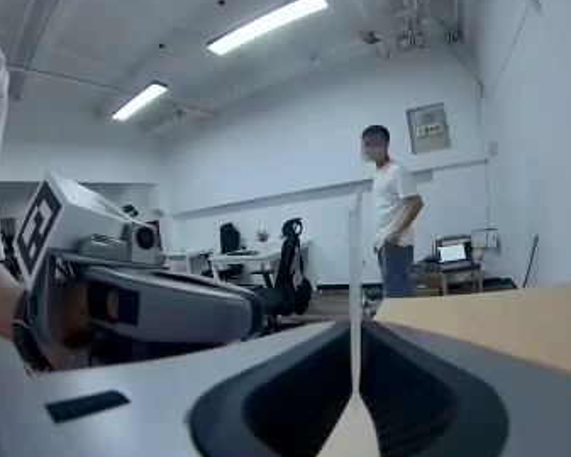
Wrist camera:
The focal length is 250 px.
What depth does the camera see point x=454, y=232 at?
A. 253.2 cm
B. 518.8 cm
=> A
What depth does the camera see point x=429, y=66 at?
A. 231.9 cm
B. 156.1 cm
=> A
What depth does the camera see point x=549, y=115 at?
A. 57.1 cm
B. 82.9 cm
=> B
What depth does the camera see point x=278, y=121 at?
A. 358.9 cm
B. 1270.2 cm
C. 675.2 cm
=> A
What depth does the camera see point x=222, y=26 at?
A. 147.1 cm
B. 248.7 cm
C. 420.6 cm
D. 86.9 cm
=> B
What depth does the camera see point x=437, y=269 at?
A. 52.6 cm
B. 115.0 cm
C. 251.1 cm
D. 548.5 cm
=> C
